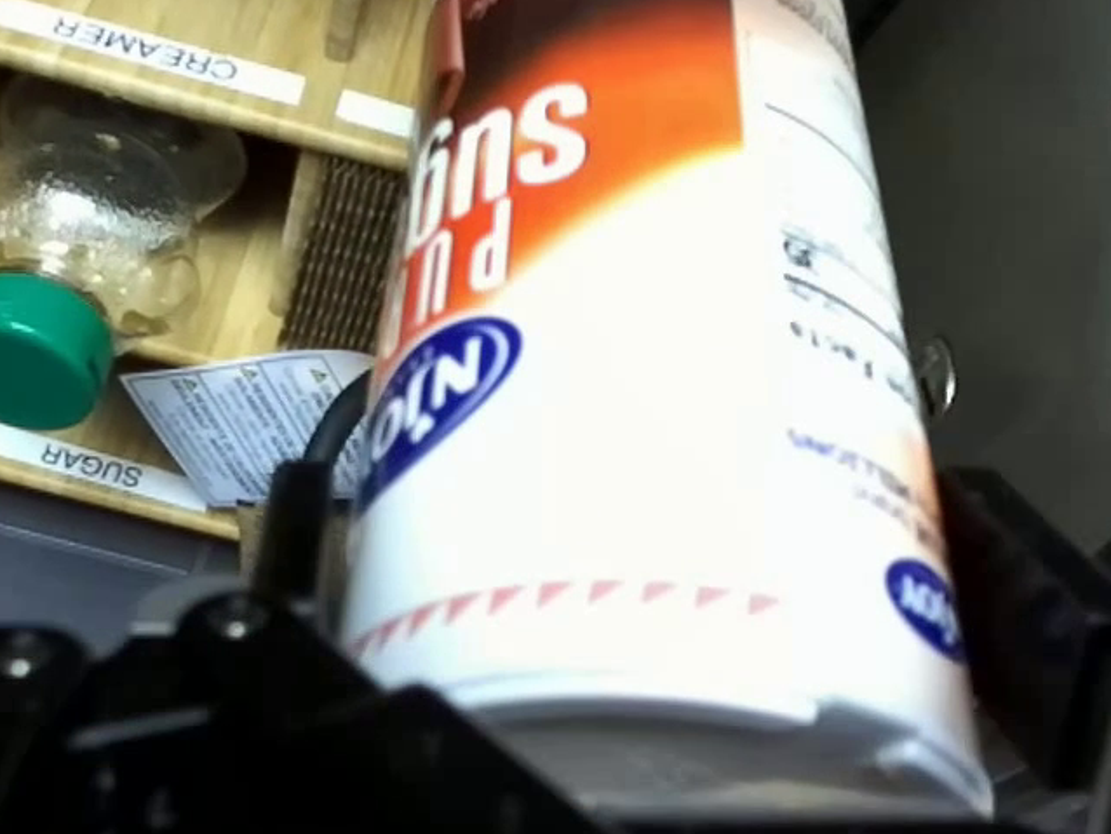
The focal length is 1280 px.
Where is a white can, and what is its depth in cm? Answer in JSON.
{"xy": [646, 571], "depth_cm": 13.0}
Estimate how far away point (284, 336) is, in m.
0.366
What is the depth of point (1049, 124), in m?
0.291
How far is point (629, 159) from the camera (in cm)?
17.2
